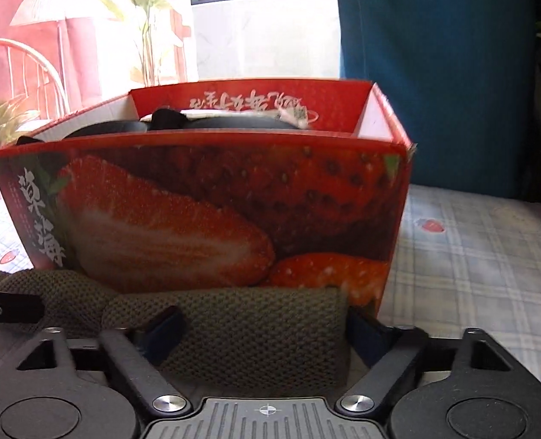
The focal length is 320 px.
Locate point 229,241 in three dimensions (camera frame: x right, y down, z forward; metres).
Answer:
(-0.021, 0.011, 0.163)

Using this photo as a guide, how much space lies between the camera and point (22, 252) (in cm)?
28.4

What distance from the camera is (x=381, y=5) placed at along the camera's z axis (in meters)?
0.32

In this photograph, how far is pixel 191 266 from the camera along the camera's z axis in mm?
179

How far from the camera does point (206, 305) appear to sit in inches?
5.98

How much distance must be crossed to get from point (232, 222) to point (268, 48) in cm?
190.1

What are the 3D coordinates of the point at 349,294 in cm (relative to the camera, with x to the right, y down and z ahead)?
(4.2, 4.0, 16.4)

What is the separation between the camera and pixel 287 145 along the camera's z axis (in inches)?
5.11

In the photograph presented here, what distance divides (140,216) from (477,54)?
0.40m

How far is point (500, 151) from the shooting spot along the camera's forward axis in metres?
0.34

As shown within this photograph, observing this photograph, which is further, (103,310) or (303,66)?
(303,66)

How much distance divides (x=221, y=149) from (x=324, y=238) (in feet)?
0.20

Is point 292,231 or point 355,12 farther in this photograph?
point 355,12

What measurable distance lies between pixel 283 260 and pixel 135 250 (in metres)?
0.09

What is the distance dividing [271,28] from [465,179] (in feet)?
5.65

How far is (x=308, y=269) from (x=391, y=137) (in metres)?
0.08

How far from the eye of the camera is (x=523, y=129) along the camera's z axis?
0.31 metres

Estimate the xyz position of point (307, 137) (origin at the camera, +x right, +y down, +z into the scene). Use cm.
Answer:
(1.5, -3.3, 12.6)

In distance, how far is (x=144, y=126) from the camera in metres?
0.24

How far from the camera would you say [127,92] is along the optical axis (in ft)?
1.20

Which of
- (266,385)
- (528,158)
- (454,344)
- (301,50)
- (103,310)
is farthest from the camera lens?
(301,50)

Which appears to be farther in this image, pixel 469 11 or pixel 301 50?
pixel 301 50

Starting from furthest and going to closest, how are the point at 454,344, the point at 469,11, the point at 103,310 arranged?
the point at 469,11
the point at 103,310
the point at 454,344
